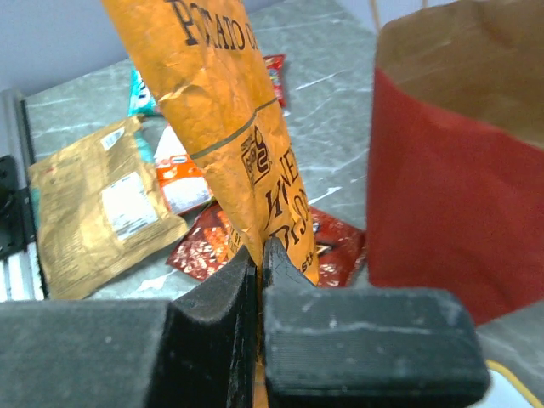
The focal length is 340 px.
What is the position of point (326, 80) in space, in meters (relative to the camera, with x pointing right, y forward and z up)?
(0.093, 0.638, 0.232)

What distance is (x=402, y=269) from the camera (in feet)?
1.26

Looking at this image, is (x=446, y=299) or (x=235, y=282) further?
(x=235, y=282)

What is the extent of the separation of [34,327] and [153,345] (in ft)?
0.04

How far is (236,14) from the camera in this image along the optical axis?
0.15 metres

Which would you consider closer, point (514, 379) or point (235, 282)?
point (235, 282)

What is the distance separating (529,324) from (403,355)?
1.626 feet

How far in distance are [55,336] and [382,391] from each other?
0.099 ft

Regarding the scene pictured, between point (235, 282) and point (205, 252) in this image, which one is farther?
point (205, 252)

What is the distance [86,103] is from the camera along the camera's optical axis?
654mm

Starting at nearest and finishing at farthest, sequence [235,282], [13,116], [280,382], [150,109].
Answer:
1. [280,382]
2. [235,282]
3. [150,109]
4. [13,116]

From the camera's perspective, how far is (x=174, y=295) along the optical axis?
45.1 centimetres

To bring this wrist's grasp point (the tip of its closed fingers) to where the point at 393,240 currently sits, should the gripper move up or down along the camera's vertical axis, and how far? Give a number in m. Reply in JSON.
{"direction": "down", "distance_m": 0.026}

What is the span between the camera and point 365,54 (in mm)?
667

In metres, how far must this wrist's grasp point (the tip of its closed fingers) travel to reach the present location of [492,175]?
0.19

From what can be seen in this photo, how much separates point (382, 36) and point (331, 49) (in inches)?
15.22

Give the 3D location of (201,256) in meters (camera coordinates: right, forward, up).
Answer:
(-0.105, 0.460, -0.075)

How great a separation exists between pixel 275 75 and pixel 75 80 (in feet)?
1.40

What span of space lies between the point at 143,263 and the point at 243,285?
0.43 m

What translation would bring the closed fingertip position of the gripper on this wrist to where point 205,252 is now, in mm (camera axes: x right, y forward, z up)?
(-98, 312, -54)

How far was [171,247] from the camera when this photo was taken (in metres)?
0.48

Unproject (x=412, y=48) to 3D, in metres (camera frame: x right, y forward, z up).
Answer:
(0.148, 0.365, 0.169)

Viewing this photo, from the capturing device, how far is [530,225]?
0.25 metres

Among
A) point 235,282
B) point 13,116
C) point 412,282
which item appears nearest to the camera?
point 235,282

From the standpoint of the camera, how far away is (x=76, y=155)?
0.56 m

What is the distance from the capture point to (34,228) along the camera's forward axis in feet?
1.70

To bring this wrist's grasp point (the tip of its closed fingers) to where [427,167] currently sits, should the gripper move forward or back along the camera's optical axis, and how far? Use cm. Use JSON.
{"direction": "forward", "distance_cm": 12.6}
